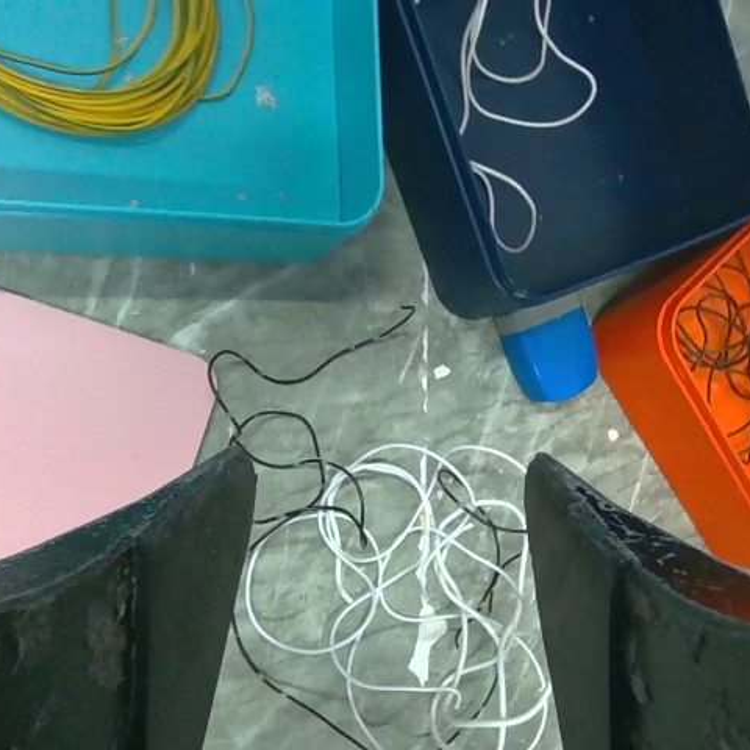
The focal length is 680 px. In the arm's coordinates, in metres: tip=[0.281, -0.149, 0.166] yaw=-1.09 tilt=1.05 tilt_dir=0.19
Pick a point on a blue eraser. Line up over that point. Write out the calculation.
Blue eraser: pixel (552, 347)
Going straight down, the gripper lands at: (241, 448)
Gap right in the image ≈ 0.147 m
Gap up in the image ≈ 0.051 m
Image right, in the arm's axes = (cos(yaw), sin(yaw)) = (cos(-1.09), sin(-1.09)) = (0.462, -0.887)
Image up, in the arm's axes = (-sin(yaw), cos(yaw)) = (0.887, 0.462)
Move = gap right × image right + gap up × image up = 0.147 × (0.462, -0.887) + 0.051 × (0.887, 0.462) = (0.113, -0.107) m
Target = tip + move = (0.281, -0.149) + (0.113, -0.107) = (0.394, -0.256) m
Length of the move = √(0.113² + (-0.107)²) = 0.156 m
Lined up already (within 0.02 m)? 0.156 ≥ 0.02, so no
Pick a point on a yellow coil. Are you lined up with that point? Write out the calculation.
Yellow coil: pixel (83, 110)
Going straight down, the gripper lands at: (241, 448)
Gap right in the image ≈ -0.069 m
Gap up in the image ≈ 0.130 m
Image right, in the arm's axes = (cos(yaw), sin(yaw)) = (cos(-1.09), sin(-1.09)) = (0.462, -0.887)
Image up, in the arm's axes = (-sin(yaw), cos(yaw)) = (0.887, 0.462)
Move = gap right × image right + gap up × image up = -0.069 × (0.462, -0.887) + 0.130 × (0.887, 0.462) = (0.083, 0.121) m
Target = tip + move = (0.281, -0.149) + (0.083, 0.121) = (0.364, -0.028) m
Length of the move = √(0.083² + 0.121²) = 0.147 m
Lined up (within 0.02 m)? 0.147 ≥ 0.02, so no
